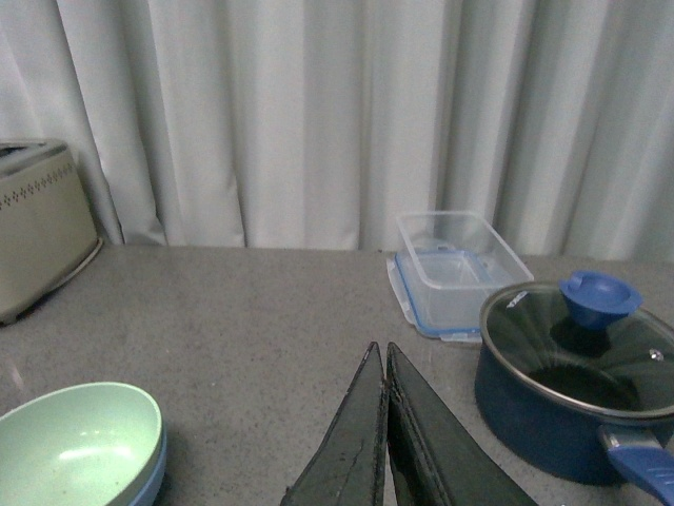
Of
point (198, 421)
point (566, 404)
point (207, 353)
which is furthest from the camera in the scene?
point (207, 353)

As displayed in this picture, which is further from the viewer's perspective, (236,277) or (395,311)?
(236,277)

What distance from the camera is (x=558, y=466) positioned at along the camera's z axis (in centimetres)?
33.4

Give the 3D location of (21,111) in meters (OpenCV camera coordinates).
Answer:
(-0.463, -0.215, 0.608)

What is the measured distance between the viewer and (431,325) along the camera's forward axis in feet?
1.61

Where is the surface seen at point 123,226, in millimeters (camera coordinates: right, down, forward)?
(-354, -53, 691)

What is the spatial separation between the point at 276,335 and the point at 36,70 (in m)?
0.49

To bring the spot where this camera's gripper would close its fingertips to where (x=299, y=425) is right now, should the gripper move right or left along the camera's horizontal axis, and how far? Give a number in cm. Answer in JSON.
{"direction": "left", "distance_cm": 4.3}

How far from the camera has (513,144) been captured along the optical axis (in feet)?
2.14

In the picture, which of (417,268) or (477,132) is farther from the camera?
(477,132)

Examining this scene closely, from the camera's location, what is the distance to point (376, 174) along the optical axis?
0.66 m

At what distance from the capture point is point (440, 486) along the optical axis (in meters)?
0.06

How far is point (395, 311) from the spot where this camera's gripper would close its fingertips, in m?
0.45

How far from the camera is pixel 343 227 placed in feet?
2.24

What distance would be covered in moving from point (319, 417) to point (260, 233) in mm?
369

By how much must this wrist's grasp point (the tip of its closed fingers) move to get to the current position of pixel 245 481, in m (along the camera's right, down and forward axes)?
(-0.083, 0.159, 0.240)

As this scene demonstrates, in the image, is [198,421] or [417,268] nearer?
[198,421]

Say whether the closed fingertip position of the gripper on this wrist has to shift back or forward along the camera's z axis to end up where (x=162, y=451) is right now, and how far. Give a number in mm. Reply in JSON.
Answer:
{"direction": "forward", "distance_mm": 209}

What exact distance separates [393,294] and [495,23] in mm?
385

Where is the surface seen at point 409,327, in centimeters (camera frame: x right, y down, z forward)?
(8.8, 8.5, 51.7)

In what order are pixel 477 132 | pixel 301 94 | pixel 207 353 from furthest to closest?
pixel 477 132 > pixel 301 94 > pixel 207 353

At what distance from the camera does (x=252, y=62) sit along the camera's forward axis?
0.56 m

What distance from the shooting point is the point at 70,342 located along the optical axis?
0.50 m

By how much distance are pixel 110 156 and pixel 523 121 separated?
0.62m

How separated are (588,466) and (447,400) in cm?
12.8

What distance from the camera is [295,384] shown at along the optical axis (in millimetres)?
435

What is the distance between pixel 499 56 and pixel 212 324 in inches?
20.46
